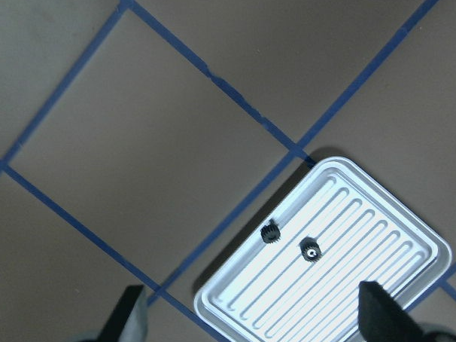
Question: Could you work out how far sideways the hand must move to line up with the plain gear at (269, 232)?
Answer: About 3.9 cm to the right, I think.

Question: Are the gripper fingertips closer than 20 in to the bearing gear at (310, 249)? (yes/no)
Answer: Yes

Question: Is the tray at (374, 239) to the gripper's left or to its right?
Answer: For the tray at (374, 239), it's right.

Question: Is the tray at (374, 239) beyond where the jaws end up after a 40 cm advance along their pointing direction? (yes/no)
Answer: No

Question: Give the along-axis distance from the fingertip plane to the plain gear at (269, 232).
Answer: The plain gear at (269, 232) is 23.5 cm ahead.

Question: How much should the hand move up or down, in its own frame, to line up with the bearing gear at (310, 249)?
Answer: The gripper should go 6.7 cm down.

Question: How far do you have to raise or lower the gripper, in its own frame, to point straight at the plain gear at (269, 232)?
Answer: Move 4.5 cm down.

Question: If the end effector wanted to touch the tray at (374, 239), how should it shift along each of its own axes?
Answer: It's 16.2 cm to the right, 5.6 cm down and 24.2 cm forward in the gripper's frame.

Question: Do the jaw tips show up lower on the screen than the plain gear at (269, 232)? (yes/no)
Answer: Yes.

